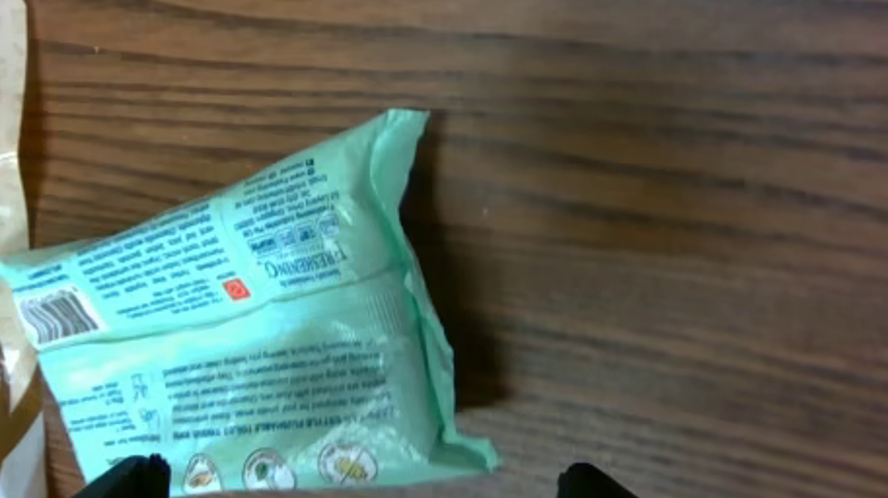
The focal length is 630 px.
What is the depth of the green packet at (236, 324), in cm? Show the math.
Real span ~ 6.7 cm
Endpoints: (210, 195), (271, 488)
Apparent span = sqrt((271 - 210)**2 + (488 - 195)**2) = 299 px
Distance from the camera = focal length * real span / apparent span = 630 * 6.7 / 299 = 14.1 cm
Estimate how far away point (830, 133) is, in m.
0.116
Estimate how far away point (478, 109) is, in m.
0.135
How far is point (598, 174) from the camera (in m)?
0.131
